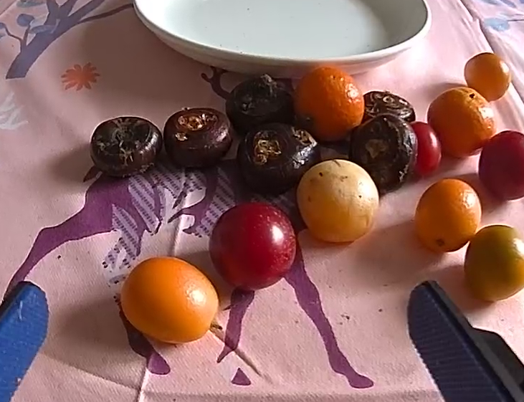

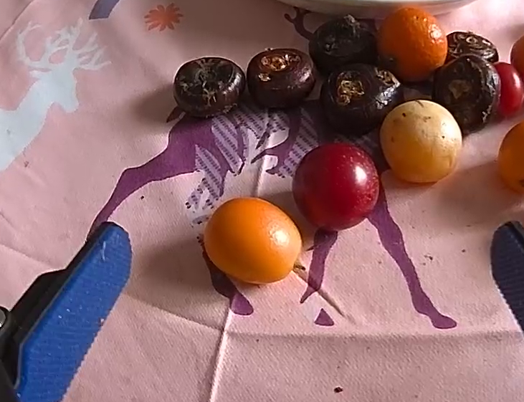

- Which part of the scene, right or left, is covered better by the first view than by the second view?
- right
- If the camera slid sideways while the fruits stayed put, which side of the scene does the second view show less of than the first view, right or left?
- right
